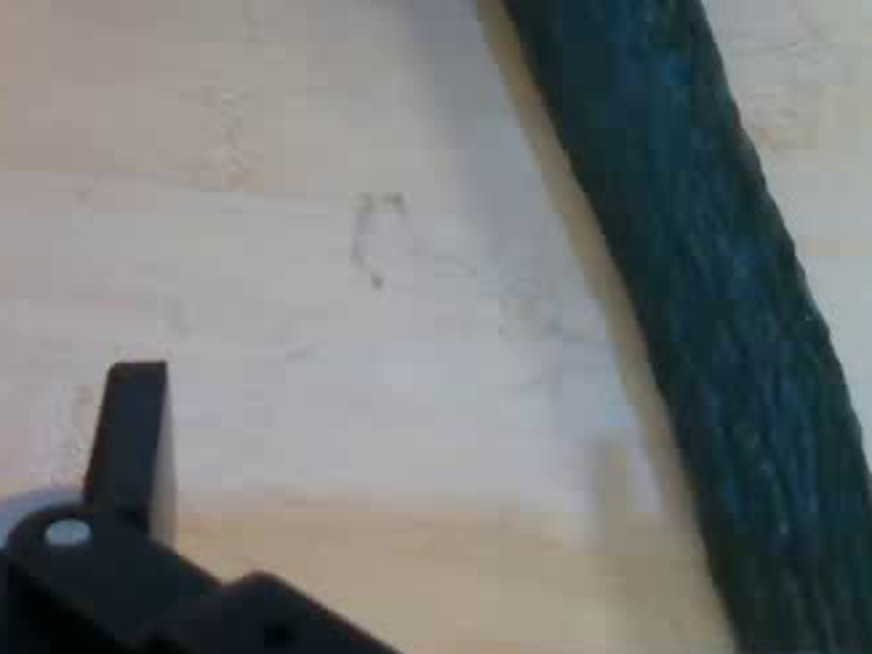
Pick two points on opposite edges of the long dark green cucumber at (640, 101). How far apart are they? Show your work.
Actual size ~ 3.5 cm
Edges: (560, 133), (724, 69)
Size in the image = sqrt((724 - 560)**2 + (133 - 69)**2) = 176 px
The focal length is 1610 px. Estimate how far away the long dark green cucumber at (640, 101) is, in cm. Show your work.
Distance = focal length * actual size / size in the image = 1610 * 3.5 / 176 = 32.0 cm
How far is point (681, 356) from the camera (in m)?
0.320
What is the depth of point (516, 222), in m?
0.363
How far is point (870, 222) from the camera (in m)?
0.347
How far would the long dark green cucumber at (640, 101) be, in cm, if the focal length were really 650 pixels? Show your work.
Distance = focal length * actual size / size in the image = 650 * 3.5 / 176 = 12.9 cm
